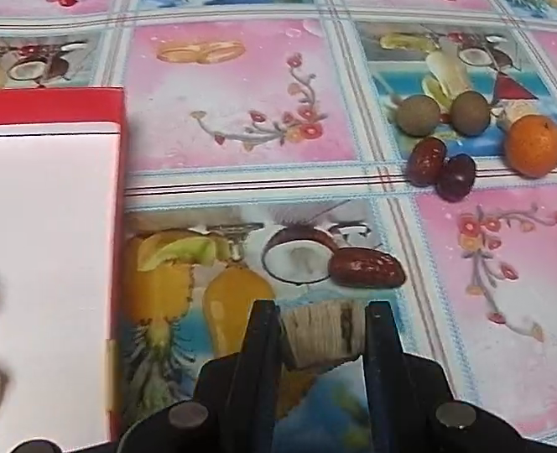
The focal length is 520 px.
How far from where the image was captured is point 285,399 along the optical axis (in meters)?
0.19

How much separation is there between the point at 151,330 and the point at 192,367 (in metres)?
0.02

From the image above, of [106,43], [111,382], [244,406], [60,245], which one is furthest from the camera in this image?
[106,43]

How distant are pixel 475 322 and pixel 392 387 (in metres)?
0.14

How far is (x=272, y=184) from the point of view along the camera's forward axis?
24.6 cm

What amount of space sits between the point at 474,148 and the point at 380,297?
11.2 centimetres

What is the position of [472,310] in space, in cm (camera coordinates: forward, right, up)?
(21.1, 8.3, -3.8)

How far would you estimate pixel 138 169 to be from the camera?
248 mm

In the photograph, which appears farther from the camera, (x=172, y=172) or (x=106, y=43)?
(x=106, y=43)

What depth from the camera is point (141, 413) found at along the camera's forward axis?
180 mm

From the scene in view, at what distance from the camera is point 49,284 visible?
200mm

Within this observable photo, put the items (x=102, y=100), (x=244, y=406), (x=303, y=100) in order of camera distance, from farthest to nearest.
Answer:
(x=303, y=100), (x=102, y=100), (x=244, y=406)

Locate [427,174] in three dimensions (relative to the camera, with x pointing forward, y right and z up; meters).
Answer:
(0.241, 0.071, 0.024)

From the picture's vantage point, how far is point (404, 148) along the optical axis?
0.27 metres

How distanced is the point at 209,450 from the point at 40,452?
2.7cm

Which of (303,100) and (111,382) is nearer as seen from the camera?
(111,382)

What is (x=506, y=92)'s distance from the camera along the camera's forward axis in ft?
0.99

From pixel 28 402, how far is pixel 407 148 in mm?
217

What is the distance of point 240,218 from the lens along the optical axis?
23.4 cm

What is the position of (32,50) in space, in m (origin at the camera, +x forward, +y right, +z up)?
(0.300, -0.165, 0.112)

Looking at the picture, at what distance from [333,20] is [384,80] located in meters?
0.07

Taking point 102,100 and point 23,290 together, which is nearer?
point 23,290

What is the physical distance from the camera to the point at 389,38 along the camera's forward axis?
0.32m
